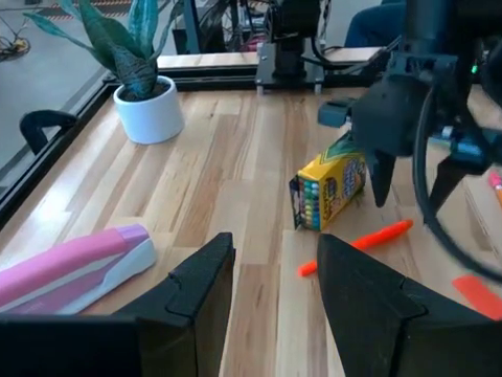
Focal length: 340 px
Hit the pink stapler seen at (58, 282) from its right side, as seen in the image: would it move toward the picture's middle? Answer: no
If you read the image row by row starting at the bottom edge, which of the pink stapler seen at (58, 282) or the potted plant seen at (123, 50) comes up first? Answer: the pink stapler
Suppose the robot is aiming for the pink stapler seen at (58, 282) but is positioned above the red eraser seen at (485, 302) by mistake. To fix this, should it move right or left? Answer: left
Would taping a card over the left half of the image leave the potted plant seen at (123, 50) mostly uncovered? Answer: no
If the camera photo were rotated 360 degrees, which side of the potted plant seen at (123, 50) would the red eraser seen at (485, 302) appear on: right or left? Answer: right
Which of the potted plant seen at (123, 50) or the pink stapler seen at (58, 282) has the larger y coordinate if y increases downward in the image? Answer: the pink stapler
